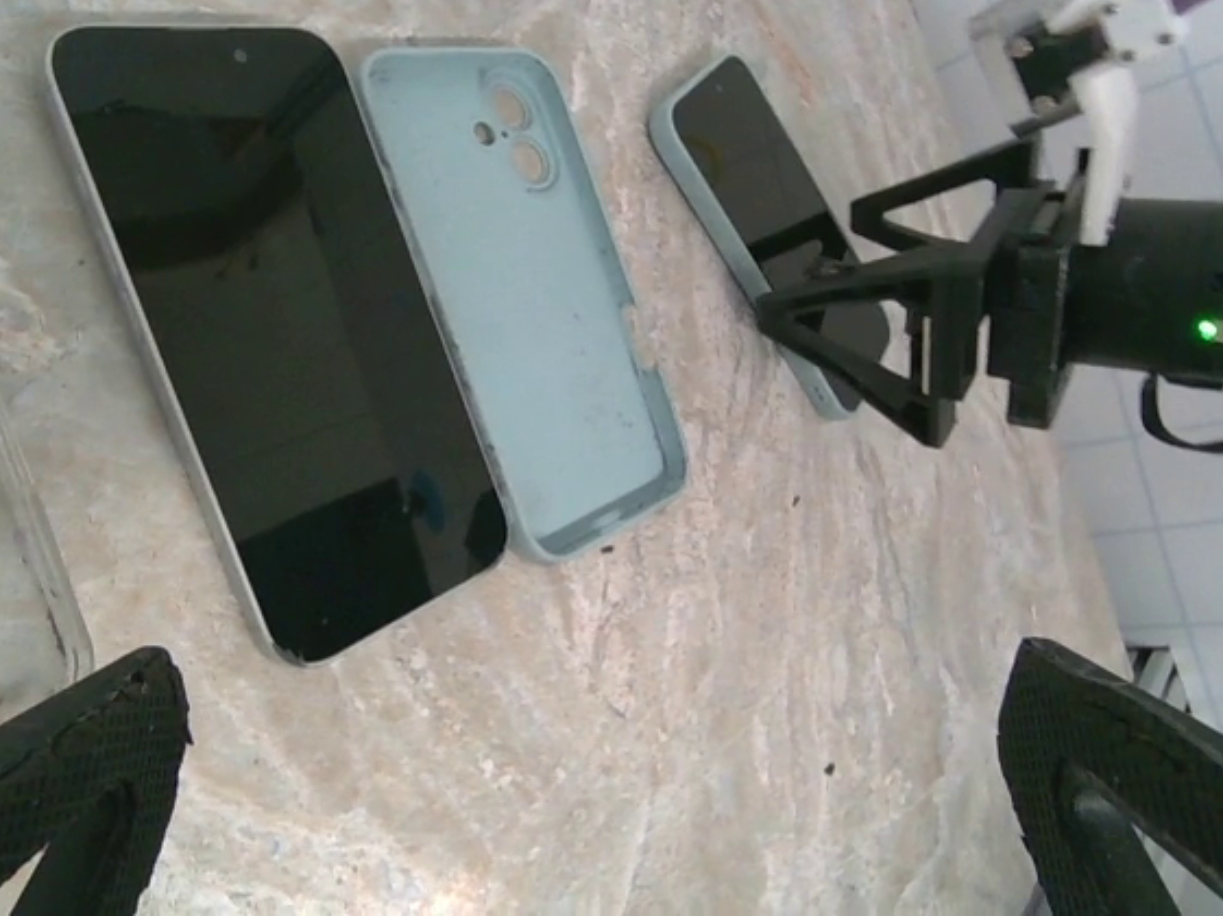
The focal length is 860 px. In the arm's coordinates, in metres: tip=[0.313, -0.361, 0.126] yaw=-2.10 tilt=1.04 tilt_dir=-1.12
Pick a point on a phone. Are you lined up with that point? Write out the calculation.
Phone: at (247, 230)
Going straight down, the gripper lands at: (209, 684)
Gap right in the picture: about -0.008 m (measured parallel to the ground, though from here the point appears right of the landing spot)
Gap up in the picture: about 0.099 m
Picture right, in the arm's axes = (cos(yaw), sin(yaw)) = (cos(-2.10), sin(-2.10)) = (-0.505, -0.863)
Picture up, in the arm's axes = (-sin(yaw), cos(yaw)) = (0.863, -0.505)
Move = gap right * picture right + gap up * picture up = -0.008 * (-0.505, -0.863) + 0.099 * (0.863, -0.505) = (0.089, -0.043) m
New position = tip + move = (0.313, -0.361) + (0.089, -0.043) = (0.402, -0.404) m
Distance to move = sqrt(0.089^2 + (-0.043)^2) = 0.099 m
Lined up (within 0.02 m)? 0.099 >= 0.02, so no
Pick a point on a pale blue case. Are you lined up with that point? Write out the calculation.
Pale blue case: at (519, 267)
Going straight down, the gripper lands at: (209, 684)
Gap right in the picture: about 0.074 m
Gap up in the picture: about 0.119 m
Picture right, in the arm's axes = (cos(yaw), sin(yaw)) = (cos(-2.10), sin(-2.10)) = (-0.505, -0.863)
Picture up, in the arm's axes = (-sin(yaw), cos(yaw)) = (0.863, -0.505)
Move = gap right * picture right + gap up * picture up = 0.074 * (-0.505, -0.863) + 0.119 * (0.863, -0.505) = (0.065, -0.124) m
New position = tip + move = (0.313, -0.361) + (0.065, -0.124) = (0.378, -0.485) m
Distance to move = sqrt(0.065^2 + (-0.124)^2) = 0.140 m
Lined up (within 0.02 m)? 0.140 >= 0.02, so no
